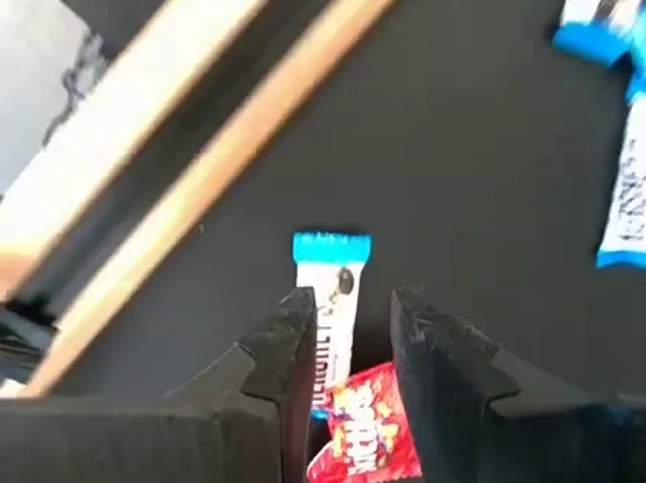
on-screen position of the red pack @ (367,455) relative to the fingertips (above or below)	below
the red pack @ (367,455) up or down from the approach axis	down
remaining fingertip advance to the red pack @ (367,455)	0.07 metres
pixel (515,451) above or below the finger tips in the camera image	below
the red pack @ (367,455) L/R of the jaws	right
